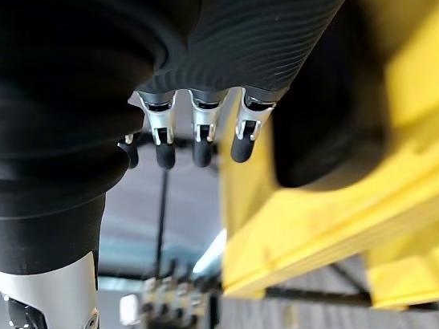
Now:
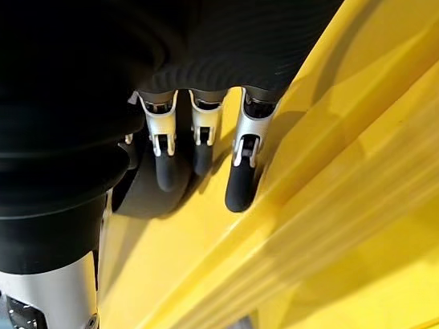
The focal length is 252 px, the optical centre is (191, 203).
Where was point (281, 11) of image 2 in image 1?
on the gripper
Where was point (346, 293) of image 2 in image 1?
out of view
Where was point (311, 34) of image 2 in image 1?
on the gripper
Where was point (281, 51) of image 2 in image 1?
on the gripper
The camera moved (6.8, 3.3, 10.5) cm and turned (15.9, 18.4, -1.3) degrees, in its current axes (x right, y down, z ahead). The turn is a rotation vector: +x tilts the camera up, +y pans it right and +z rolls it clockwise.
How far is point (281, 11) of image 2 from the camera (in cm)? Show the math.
Same point in image 1: it moves with the camera, so can't triangulate
Depth ~ 6.1 cm
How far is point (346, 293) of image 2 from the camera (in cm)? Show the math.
Same point in image 1: out of view, so can't triangulate
Depth ~ 44.0 cm
